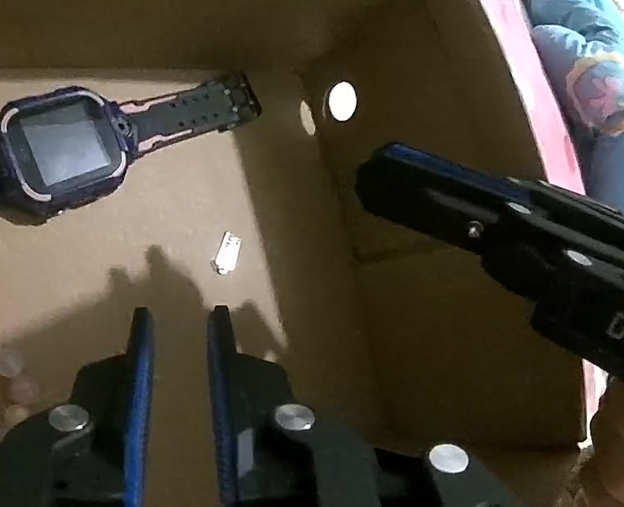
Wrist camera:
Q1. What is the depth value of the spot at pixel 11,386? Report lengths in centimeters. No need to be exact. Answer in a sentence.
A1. The z-distance from the camera to the spot at pixel 11,386 is 14 cm.

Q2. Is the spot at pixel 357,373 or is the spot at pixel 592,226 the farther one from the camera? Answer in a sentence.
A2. Comparing how far the spot at pixel 357,373 and the spot at pixel 592,226 are from the camera, the farther is the spot at pixel 357,373.

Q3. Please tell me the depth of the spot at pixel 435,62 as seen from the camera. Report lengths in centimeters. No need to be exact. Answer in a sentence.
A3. The distance from the camera to the spot at pixel 435,62 is 21 cm.

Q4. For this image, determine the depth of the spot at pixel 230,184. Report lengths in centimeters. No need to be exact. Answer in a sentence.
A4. The distance between the camera and the spot at pixel 230,184 comes out to 22 cm.

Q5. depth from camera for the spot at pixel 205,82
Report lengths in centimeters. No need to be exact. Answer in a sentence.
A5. The distance between the lens and the spot at pixel 205,82 is 21 cm.

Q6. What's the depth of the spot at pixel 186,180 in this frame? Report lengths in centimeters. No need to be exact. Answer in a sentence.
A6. From where the picture was taken, the spot at pixel 186,180 is about 20 cm away.

